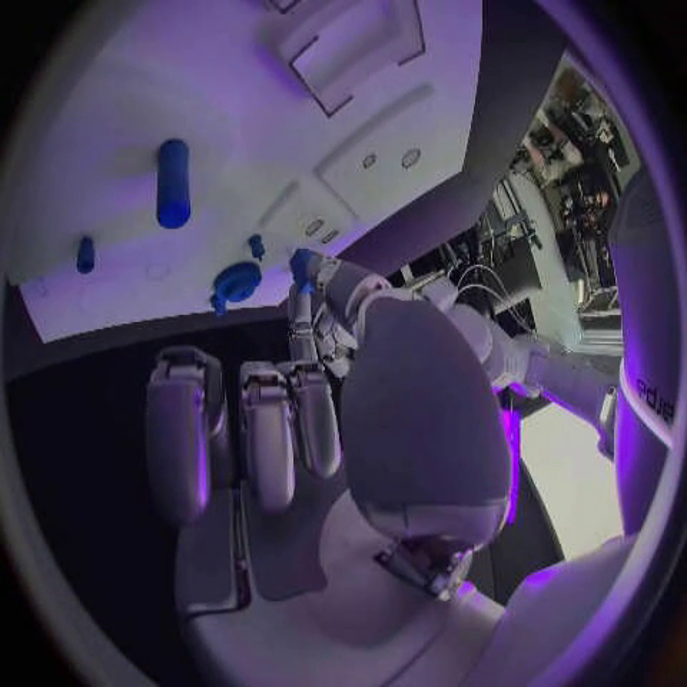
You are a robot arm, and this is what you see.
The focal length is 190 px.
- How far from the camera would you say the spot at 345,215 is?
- About 21.5 cm.
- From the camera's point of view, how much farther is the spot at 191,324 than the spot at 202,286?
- About 6.7 cm.
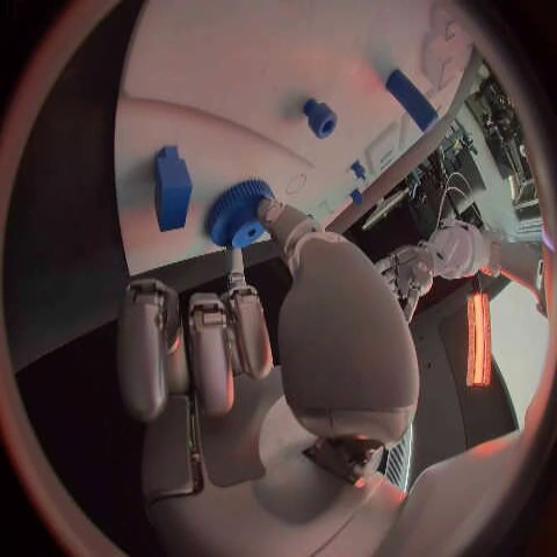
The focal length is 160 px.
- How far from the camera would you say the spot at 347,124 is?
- About 9.8 cm.
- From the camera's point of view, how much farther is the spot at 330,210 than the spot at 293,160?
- About 17.5 cm.
